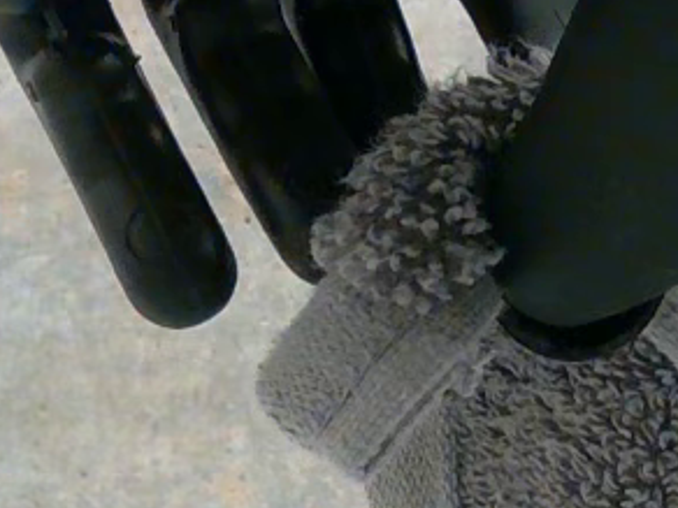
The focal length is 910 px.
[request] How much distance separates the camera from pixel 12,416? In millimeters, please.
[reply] About 615 millimeters.
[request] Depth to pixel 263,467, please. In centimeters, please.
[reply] Depth: 61.7 centimeters.
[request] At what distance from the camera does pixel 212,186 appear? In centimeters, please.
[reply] Approximately 63.0 centimeters.
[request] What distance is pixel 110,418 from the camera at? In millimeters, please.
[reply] It's about 617 millimeters away.
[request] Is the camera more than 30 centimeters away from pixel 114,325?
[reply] yes
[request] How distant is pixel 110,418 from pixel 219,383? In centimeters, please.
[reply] About 7.4 centimeters, straight-line.
